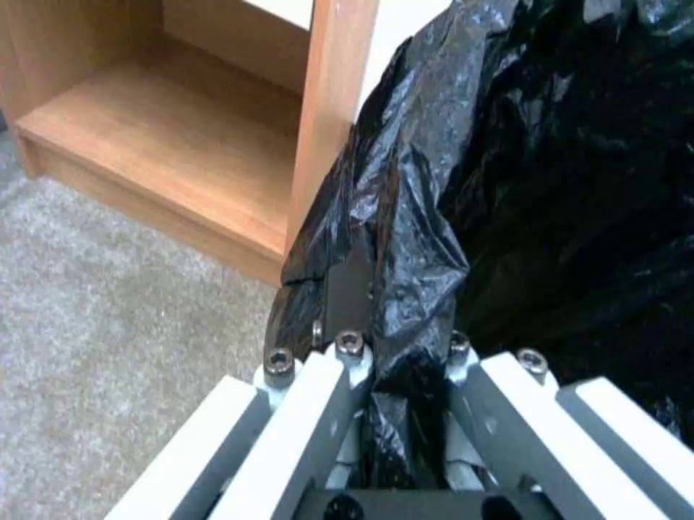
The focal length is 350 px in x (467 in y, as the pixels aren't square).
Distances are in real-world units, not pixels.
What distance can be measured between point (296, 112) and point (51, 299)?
40.8cm

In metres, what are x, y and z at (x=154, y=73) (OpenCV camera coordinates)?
(-0.322, -0.233, 0.588)

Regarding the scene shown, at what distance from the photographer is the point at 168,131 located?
1.700 ft

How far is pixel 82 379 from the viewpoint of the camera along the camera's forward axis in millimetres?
374

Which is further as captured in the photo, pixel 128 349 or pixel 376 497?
pixel 128 349

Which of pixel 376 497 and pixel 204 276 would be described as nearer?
pixel 376 497

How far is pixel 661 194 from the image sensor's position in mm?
177

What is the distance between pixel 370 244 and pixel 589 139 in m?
0.131

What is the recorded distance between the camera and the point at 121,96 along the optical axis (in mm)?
534

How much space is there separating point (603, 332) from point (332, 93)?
0.300 meters

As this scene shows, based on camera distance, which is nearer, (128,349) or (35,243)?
(128,349)

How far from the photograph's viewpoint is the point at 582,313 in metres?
0.207

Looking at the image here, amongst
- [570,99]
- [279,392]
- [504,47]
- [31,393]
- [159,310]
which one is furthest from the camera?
[159,310]

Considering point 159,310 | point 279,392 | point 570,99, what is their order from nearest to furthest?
point 279,392, point 570,99, point 159,310

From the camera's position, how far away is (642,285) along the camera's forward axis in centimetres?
19.2

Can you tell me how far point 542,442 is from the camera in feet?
0.222

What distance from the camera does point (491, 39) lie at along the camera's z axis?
0.428 ft

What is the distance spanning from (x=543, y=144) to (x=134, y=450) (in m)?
0.401

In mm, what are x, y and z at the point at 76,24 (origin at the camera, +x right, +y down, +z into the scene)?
(-383, -250, 498)

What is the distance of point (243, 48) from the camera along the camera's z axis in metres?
0.656

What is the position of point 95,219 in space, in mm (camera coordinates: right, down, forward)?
(-350, -42, 488)

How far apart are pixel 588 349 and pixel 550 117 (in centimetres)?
10.7

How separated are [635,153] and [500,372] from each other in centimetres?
15.1
